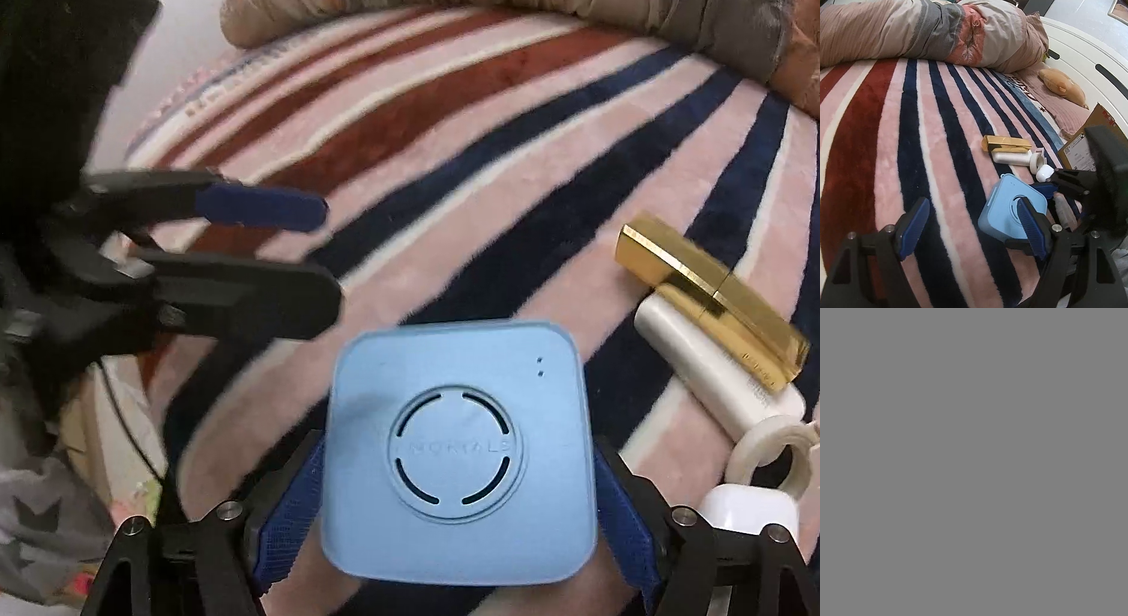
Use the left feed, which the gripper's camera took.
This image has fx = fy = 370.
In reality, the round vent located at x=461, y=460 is 1.5in wide.
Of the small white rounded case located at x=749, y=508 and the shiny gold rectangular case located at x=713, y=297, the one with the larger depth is the shiny gold rectangular case.
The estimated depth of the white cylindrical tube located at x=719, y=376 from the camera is 4.3in.
